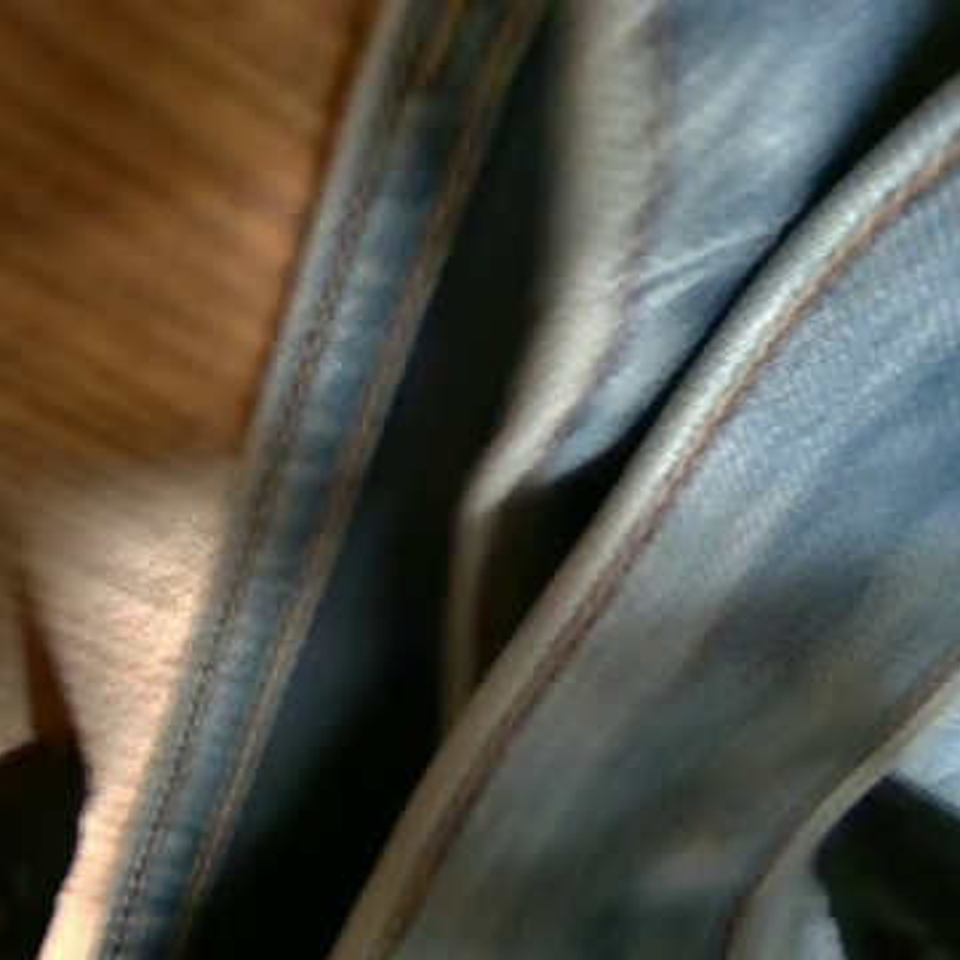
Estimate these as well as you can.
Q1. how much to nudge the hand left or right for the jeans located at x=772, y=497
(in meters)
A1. Estimate: 0.037 meters right.

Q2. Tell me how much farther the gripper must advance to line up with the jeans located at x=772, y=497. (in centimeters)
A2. Approx. 1.6 centimeters.

